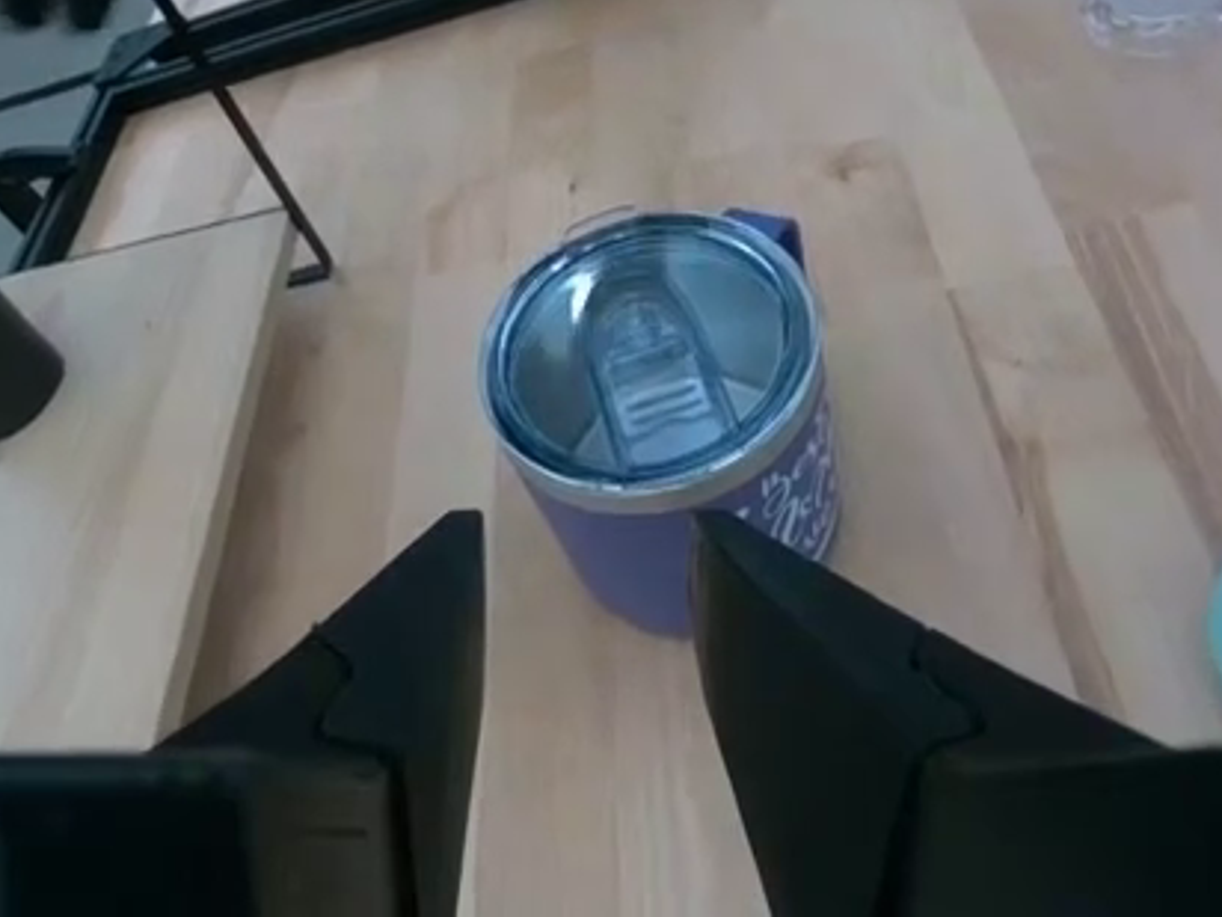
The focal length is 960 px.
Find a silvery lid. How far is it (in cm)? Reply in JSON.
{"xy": [651, 342], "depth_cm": 28.0}
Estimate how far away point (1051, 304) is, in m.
0.36
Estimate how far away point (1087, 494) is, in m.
0.31
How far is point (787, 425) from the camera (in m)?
0.25
